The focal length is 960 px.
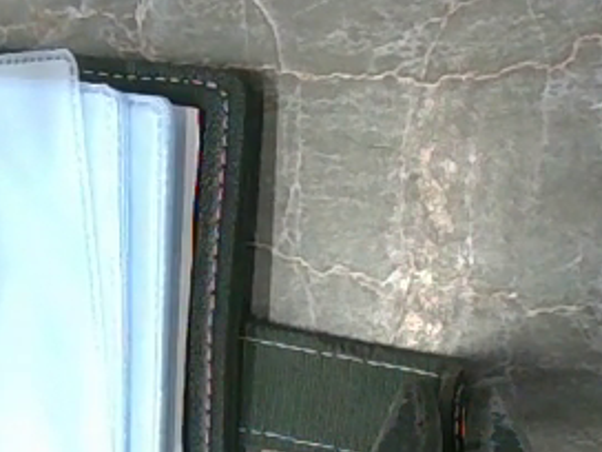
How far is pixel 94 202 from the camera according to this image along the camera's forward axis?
166mm

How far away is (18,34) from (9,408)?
0.067 m

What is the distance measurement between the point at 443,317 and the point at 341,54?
0.045m

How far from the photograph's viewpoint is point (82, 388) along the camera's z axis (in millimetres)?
173

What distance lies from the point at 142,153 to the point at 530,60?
6.4 cm

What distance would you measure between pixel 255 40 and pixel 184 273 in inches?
1.56

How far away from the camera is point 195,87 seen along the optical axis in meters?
0.163

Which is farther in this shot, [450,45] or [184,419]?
[184,419]

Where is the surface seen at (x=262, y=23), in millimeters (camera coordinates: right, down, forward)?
(-6, -33, 161)

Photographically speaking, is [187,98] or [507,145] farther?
[187,98]

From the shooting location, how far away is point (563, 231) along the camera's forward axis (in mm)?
141

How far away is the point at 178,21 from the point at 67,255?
1.72 inches

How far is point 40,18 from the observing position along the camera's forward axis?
0.596ft

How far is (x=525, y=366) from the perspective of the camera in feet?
0.478

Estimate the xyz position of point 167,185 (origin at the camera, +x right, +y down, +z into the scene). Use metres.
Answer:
(-0.020, -0.006, 0.159)

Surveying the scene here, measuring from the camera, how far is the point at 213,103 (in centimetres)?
16.2

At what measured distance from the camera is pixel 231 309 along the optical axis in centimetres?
16.2

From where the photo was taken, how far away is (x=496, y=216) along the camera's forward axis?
0.477 ft

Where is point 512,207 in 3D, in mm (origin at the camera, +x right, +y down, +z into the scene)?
(32, -3, 144)

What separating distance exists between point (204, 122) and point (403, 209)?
0.036m

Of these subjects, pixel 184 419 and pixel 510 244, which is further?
pixel 184 419
